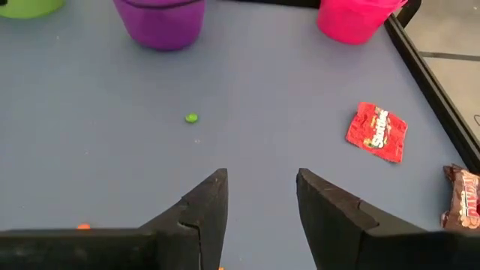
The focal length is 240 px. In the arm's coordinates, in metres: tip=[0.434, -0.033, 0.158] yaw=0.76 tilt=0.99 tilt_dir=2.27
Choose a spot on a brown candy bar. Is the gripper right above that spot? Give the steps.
Brown candy bar: at (460, 218)
Spot straight below the gripper: (238, 250)
Error right in the image ≈ 0.246 m
Error up in the image ≈ 0.034 m
Image right, in the arm's axes = (cos(yaw), sin(yaw)) = (cos(0.76), sin(0.76)) = (0.725, 0.689)
Image up, in the arm's axes = (-sin(yaw), cos(yaw)) = (-0.689, 0.725)
Move = error right × image right + error up × image up = 0.246 × (0.725, 0.689) + 0.034 × (-0.689, 0.725) = (0.155, 0.194) m
Target = tip + move = (0.434, -0.033) + (0.155, 0.194) = (0.589, 0.161) m
Distance to move = √(0.155² + 0.194²) = 0.248 m
Lined up (within 0.02 m)? 0.248 ≥ 0.02, so no
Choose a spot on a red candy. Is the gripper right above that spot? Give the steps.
Red candy: at (377, 130)
Spot straight below the gripper: (238, 250)
Error right in the image ≈ 0.189 m
Error up in the image ≈ 0.151 m
Image right, in the arm's axes = (cos(yaw), sin(yaw)) = (cos(0.76), sin(0.76)) = (0.725, 0.689)
Image up, in the arm's axes = (-sin(yaw), cos(yaw)) = (-0.689, 0.725)
Move = error right × image right + error up × image up = 0.189 × (0.725, 0.689) + 0.151 × (-0.689, 0.725) = (0.033, 0.240) m
Target = tip + move = (0.434, -0.033) + (0.033, 0.240) = (0.467, 0.207) m
Distance to move = √(0.033² + 0.240²) = 0.242 m
Lined up (within 0.02 m)? 0.242 ≥ 0.02, so no
